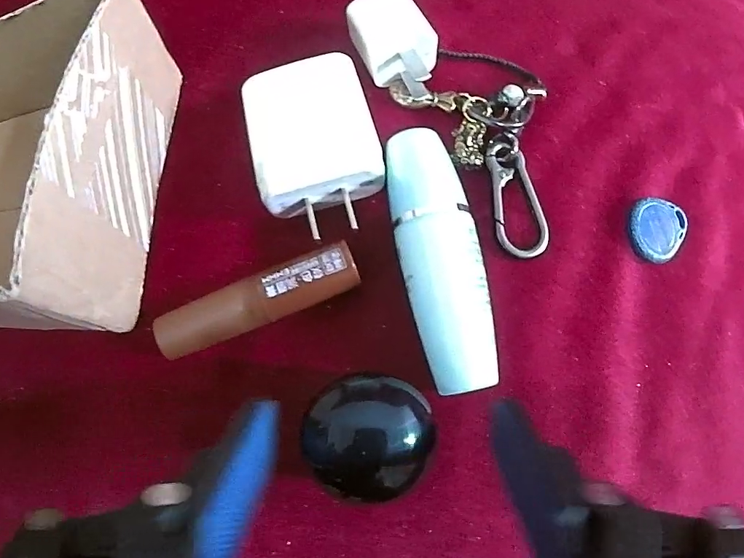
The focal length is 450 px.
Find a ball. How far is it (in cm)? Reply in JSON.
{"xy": [367, 435], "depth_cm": 11.0}
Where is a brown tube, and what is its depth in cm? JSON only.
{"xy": [256, 308], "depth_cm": 14.0}
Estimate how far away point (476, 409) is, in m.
0.147
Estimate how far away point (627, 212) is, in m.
0.161
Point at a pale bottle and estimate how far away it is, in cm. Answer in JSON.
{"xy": [444, 265], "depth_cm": 13.4}
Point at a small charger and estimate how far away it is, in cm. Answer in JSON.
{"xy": [391, 36], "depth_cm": 14.9}
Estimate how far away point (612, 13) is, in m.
0.179
